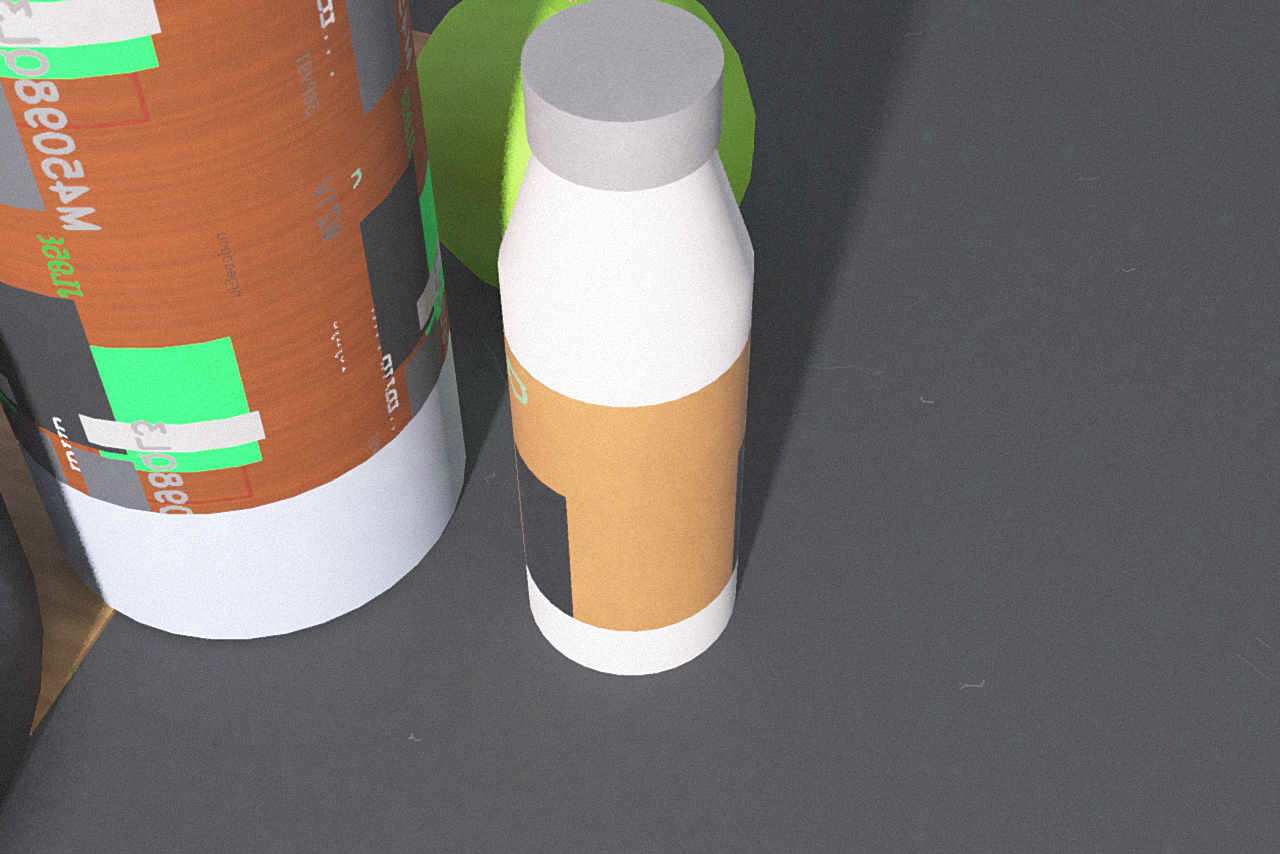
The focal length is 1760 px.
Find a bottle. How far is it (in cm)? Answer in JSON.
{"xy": [627, 337], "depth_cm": 27.5}
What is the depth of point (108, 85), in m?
0.25
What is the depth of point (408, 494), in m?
0.35
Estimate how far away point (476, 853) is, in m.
0.32
